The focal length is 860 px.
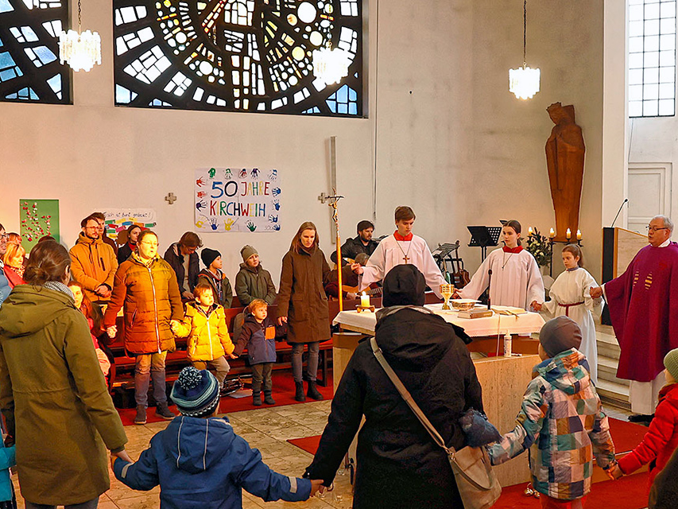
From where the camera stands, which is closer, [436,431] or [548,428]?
[436,431]

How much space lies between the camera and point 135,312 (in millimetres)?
6750

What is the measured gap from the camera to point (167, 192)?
11.2 metres

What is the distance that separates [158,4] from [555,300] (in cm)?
683

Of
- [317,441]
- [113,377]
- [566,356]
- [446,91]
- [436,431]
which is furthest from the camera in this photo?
[446,91]

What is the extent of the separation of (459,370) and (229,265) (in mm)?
8999

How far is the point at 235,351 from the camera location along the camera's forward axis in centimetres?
738

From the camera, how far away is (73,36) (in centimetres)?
792

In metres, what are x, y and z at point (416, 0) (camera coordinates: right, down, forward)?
(1.13, -3.72, 12.55)

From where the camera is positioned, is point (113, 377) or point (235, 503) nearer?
point (235, 503)

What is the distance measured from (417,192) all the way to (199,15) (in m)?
3.95

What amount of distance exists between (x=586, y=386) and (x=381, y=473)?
126 cm

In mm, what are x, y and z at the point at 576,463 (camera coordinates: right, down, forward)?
(1035, 909, 3687)

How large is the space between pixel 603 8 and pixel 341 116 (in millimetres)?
3834

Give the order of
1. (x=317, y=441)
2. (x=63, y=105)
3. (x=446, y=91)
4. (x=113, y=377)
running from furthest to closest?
1. (x=446, y=91)
2. (x=63, y=105)
3. (x=113, y=377)
4. (x=317, y=441)

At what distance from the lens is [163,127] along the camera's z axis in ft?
36.8

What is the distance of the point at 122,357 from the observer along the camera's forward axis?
7762 millimetres

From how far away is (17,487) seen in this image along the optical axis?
206 inches

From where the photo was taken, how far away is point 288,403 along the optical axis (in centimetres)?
753

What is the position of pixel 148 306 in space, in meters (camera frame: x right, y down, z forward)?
(-1.46, 0.40, 6.72)

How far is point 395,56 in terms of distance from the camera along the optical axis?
490 inches

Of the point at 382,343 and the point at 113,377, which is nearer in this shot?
the point at 382,343

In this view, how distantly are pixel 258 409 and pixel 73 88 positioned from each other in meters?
5.41
